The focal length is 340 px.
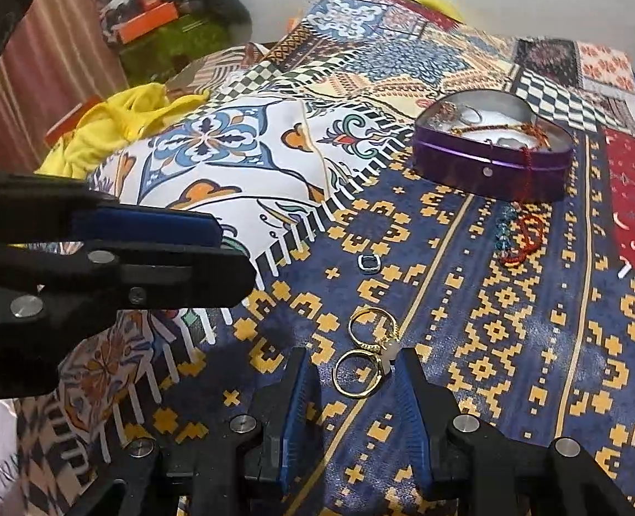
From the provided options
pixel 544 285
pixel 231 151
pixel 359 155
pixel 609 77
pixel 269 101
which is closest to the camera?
pixel 544 285

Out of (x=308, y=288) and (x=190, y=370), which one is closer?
(x=190, y=370)

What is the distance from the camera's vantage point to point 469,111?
21.1cm

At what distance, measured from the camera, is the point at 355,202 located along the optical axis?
0.186 metres

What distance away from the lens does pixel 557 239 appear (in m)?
0.139

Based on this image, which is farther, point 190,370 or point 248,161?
point 248,161

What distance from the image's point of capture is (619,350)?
0.303 ft

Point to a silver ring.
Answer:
[369, 263]

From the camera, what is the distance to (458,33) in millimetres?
561

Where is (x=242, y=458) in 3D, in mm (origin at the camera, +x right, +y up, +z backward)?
(-18, -45, -66)

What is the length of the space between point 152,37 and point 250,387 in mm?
1679

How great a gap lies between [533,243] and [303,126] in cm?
17.2

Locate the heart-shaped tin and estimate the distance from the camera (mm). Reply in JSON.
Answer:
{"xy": [492, 170], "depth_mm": 162}

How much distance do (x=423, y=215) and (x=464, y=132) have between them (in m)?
0.075

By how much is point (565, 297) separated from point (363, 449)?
0.104 meters

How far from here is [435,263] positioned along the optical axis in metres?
0.147

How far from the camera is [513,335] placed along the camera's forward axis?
115 mm

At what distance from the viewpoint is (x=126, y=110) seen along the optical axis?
534 millimetres

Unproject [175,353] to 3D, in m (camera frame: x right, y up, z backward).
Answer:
(-0.052, -0.033, -0.112)
